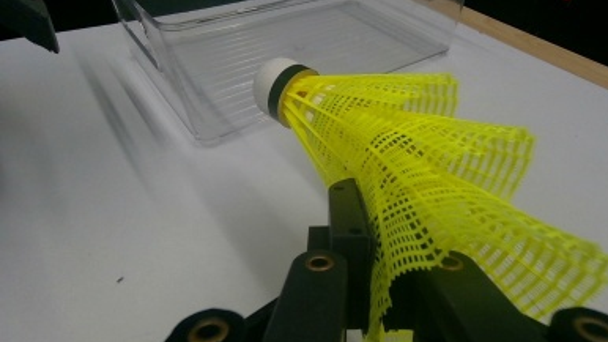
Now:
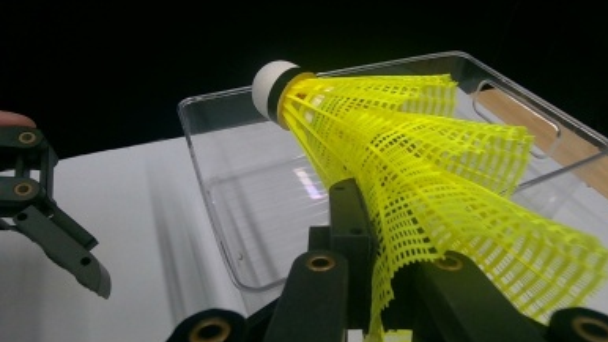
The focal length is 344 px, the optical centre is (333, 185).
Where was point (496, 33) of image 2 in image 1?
out of view
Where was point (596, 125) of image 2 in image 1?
hidden
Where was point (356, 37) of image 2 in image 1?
out of view
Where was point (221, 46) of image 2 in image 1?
out of view
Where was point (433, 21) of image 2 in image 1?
out of view
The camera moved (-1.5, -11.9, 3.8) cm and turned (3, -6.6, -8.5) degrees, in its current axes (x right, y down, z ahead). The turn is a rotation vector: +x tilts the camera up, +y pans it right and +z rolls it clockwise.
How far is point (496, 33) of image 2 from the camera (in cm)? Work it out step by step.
In image 1: out of view, so can't triangulate
Depth ~ 109.7 cm
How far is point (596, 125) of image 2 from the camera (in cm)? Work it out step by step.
In image 1: hidden, so can't triangulate
Depth ~ 135.6 cm
